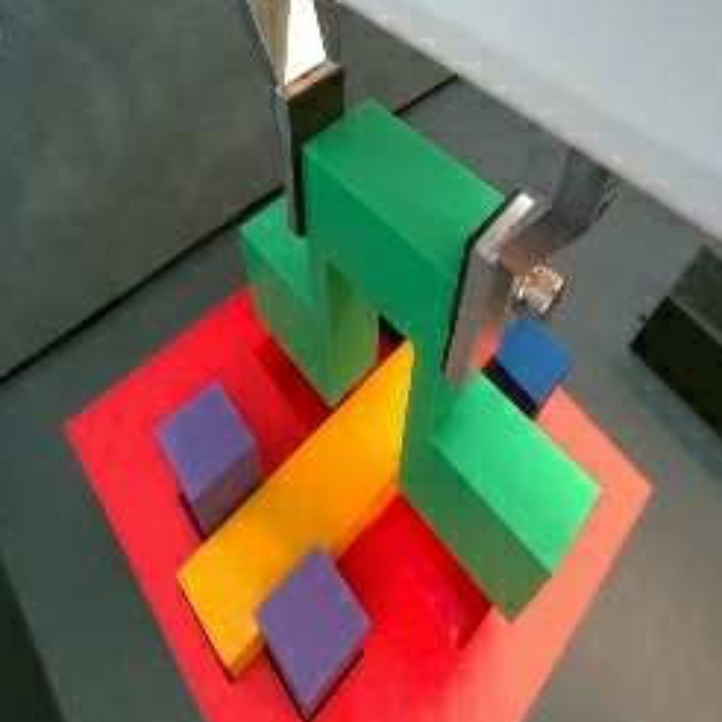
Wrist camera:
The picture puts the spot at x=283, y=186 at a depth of 40.7 centimetres.
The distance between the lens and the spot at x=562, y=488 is 15.7 centimetres.
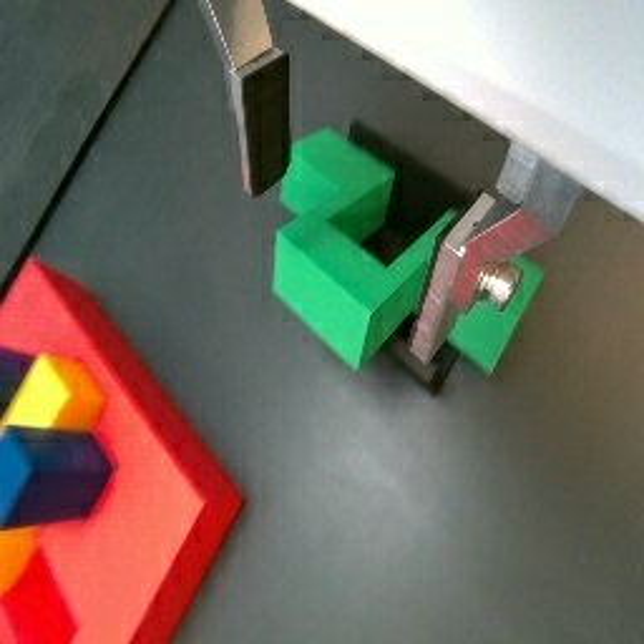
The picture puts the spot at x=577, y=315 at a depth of 23.5 centimetres.
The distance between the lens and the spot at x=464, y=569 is 22.8 centimetres.
